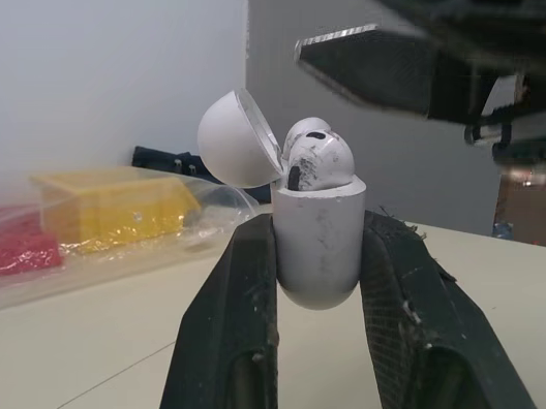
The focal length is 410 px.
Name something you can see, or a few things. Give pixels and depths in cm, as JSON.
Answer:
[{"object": "earbud case", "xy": [319, 243], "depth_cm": 8.0}]

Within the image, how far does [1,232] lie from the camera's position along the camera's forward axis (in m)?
0.409

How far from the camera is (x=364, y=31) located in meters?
0.111

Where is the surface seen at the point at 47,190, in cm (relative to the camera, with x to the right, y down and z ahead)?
(-25.8, -1.6, 46.4)

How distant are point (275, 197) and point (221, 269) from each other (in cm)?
1.9

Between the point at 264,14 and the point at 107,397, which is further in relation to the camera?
the point at 264,14

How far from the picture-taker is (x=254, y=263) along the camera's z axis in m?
0.074

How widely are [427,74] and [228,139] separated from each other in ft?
0.252

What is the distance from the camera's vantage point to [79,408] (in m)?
0.222

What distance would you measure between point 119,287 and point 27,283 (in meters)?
0.079

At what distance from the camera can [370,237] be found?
0.265 ft

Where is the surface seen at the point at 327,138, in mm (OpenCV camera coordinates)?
(11, -13, 81)

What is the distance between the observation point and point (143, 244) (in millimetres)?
452

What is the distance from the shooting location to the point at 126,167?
605mm

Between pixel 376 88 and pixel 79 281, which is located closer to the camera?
pixel 376 88

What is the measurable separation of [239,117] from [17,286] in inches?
14.17

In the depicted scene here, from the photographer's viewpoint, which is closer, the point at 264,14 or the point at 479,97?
the point at 479,97

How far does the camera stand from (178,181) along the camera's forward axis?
0.522 metres
